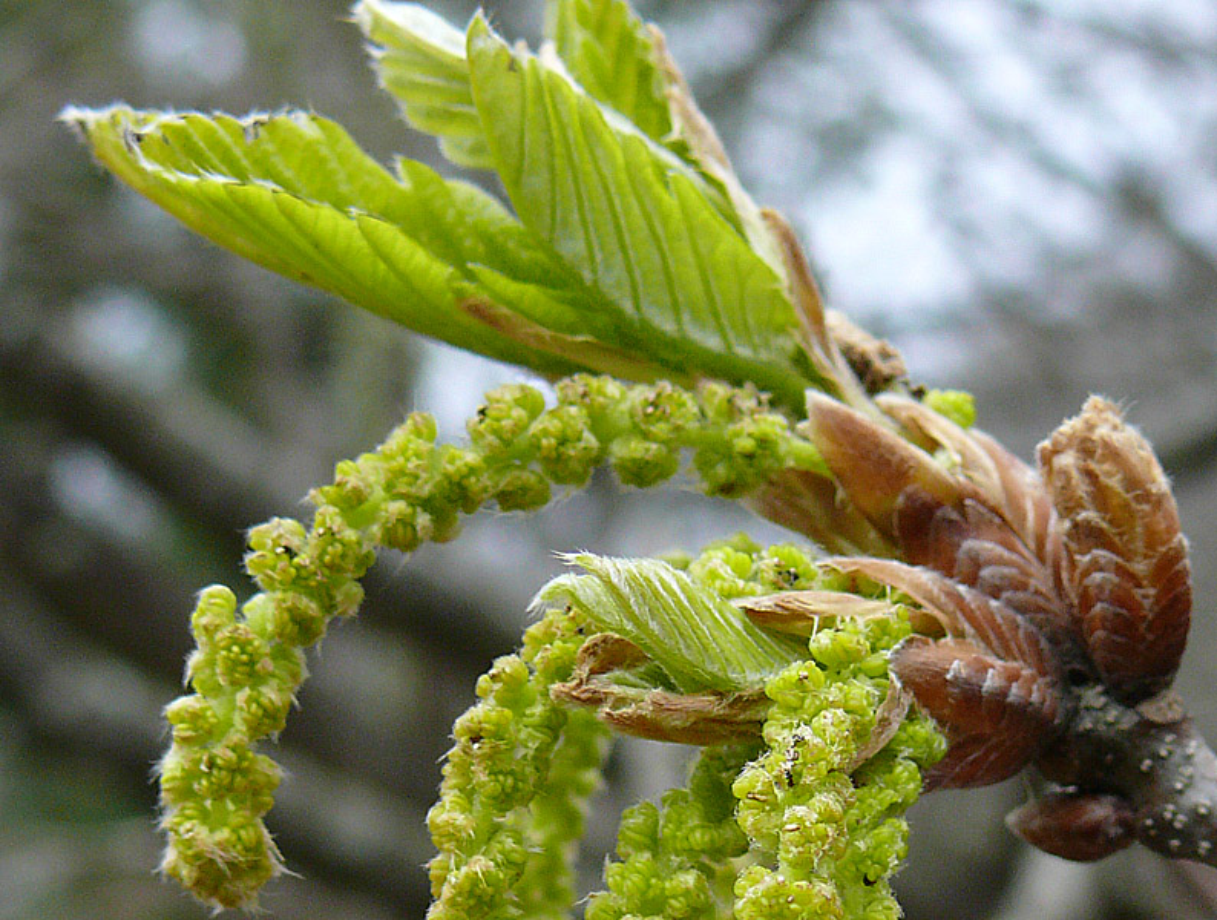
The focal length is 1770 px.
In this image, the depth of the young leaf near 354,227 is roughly 56 mm.
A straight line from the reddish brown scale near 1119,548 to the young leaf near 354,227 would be 26 mm long.
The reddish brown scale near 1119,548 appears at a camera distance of 53 mm.
